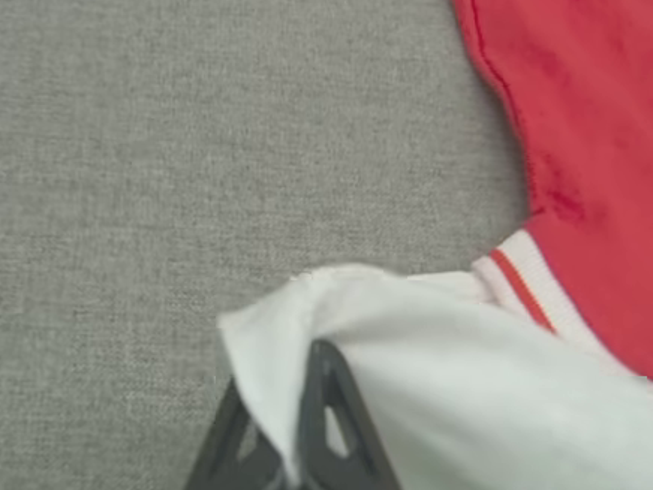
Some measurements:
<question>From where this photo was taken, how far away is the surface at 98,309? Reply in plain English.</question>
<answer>The surface at 98,309 appears at a camera distance of 165 mm.</answer>
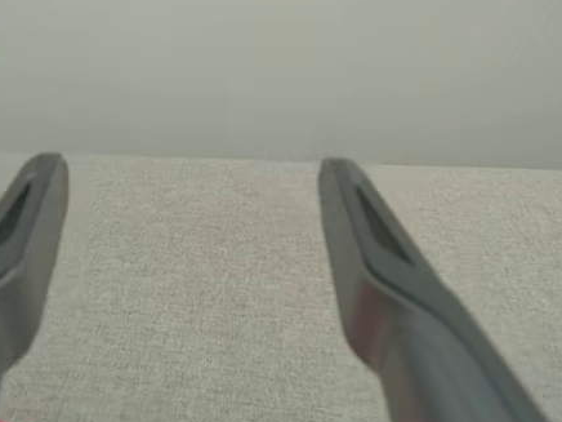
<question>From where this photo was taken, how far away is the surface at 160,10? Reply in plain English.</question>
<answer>The surface at 160,10 appears at a camera distance of 625 mm.</answer>
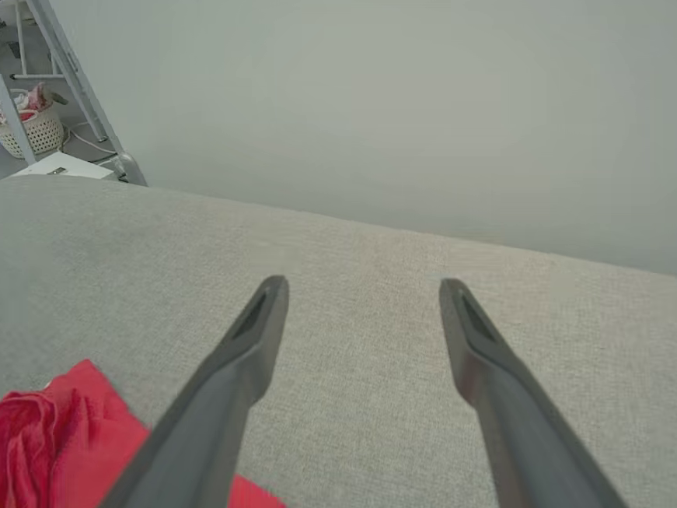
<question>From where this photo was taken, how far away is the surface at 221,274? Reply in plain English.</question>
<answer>The surface at 221,274 appears at a camera distance of 396 mm.</answer>
